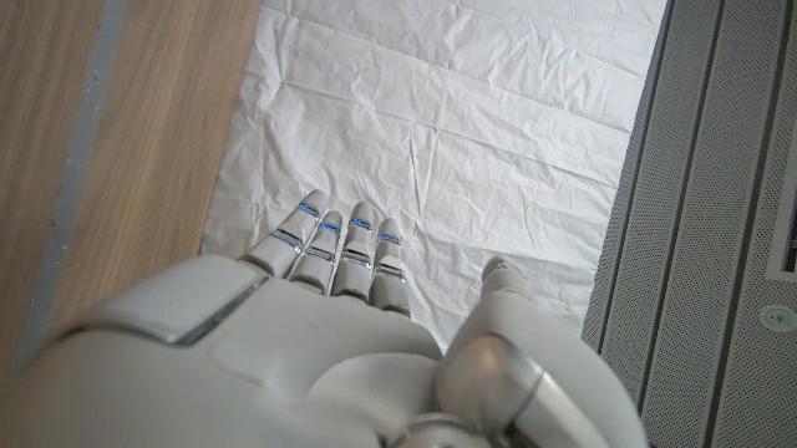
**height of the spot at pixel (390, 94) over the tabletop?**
around 24.6 cm

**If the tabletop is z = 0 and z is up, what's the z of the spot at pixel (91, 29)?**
around 0.0 cm

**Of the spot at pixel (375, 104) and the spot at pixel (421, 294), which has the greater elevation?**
the spot at pixel (421, 294)

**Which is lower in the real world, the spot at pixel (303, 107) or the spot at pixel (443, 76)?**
the spot at pixel (303, 107)

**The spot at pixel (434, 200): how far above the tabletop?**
around 38.0 cm

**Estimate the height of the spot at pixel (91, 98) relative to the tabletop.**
around 0.0 cm

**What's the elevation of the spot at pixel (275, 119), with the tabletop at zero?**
around 6.5 cm

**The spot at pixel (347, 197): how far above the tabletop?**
around 21.3 cm

